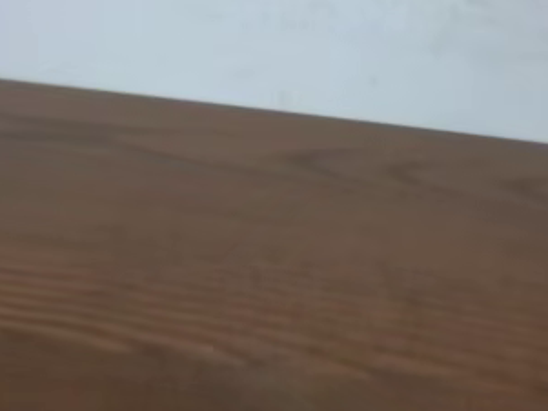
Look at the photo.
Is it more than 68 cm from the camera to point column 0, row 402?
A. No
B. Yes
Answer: A
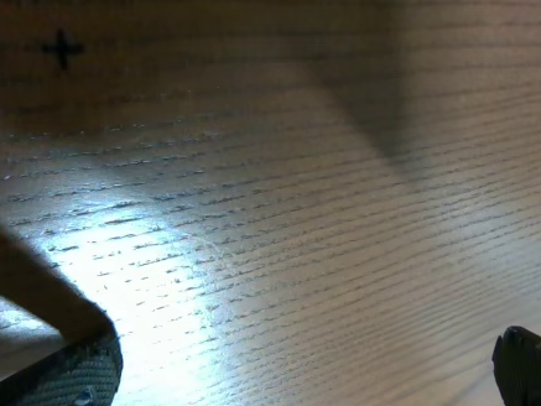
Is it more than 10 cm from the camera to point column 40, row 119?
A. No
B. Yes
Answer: A
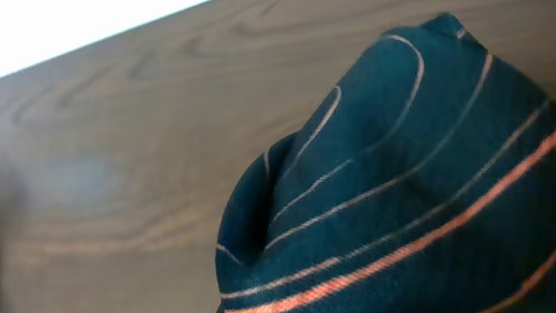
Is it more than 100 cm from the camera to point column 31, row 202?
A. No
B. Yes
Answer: A
